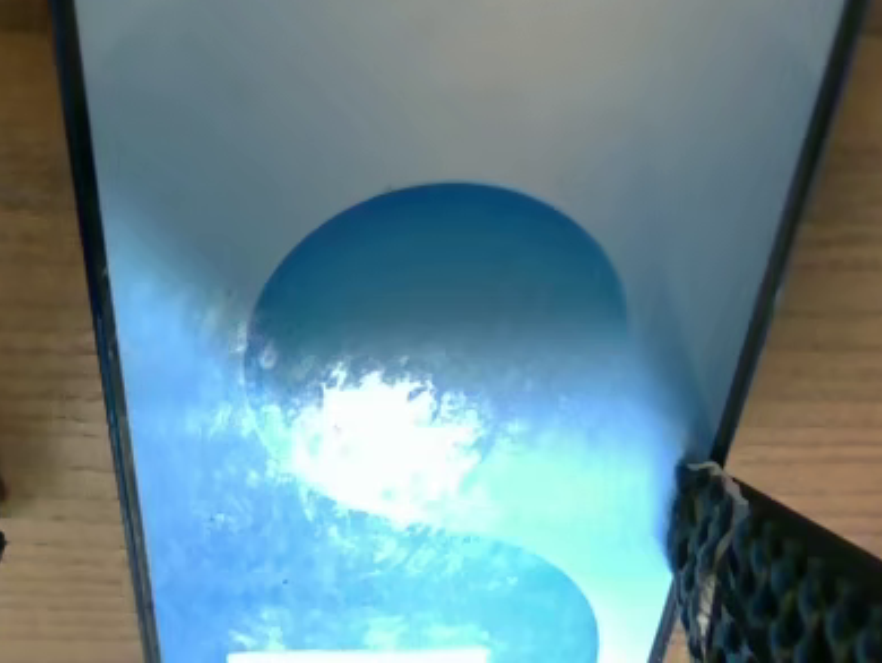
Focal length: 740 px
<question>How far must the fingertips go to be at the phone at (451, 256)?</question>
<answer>~3.8 centimetres.</answer>
